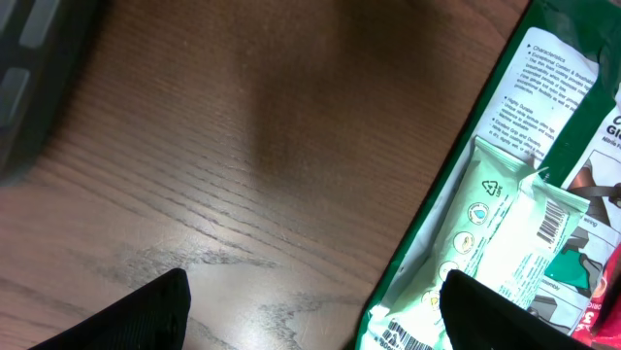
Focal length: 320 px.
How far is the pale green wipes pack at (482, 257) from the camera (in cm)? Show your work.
Actual size ≈ 6.8 cm
Edges: (438, 233), (535, 286)
Apparent size = √((535 − 438)² + (286 − 233)²) = 111 px
Depth = focal length × actual size / apparent size = 320 × 6.8 / 111 = 19.6 cm
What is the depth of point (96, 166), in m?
0.185
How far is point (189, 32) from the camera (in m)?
0.182
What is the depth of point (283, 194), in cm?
19.9
